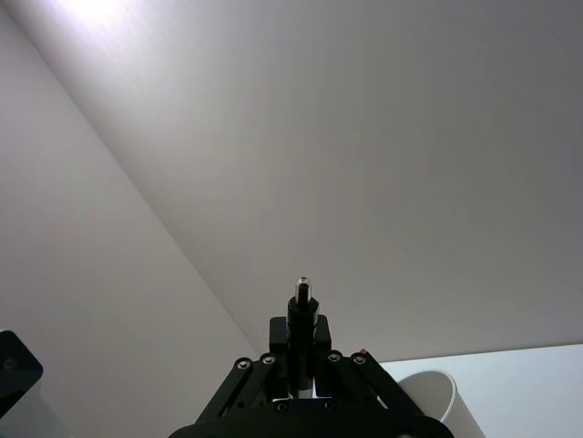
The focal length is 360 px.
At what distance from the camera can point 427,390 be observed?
12.81 inches

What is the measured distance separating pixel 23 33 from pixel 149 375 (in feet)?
2.915

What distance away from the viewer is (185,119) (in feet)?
2.175

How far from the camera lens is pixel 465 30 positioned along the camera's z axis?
31.6cm

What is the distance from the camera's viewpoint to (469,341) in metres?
0.485

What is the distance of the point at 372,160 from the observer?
447 mm

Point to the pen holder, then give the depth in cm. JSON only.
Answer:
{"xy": [435, 395], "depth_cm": 32.1}

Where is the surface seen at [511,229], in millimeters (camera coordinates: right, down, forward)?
(234, 11, 375)

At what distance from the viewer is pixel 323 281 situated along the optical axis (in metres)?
0.633

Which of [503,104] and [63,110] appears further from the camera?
[63,110]

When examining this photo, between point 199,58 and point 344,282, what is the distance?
43.0 centimetres

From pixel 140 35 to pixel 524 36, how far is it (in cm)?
59.7

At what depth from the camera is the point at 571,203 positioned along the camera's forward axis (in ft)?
1.075

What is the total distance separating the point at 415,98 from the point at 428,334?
345 mm

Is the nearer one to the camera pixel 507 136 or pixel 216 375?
pixel 507 136

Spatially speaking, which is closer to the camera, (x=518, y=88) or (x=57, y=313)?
(x=518, y=88)

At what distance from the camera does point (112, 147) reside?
36.60 inches

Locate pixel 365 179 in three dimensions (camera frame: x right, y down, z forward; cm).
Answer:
(10.0, -5.2, 46.8)
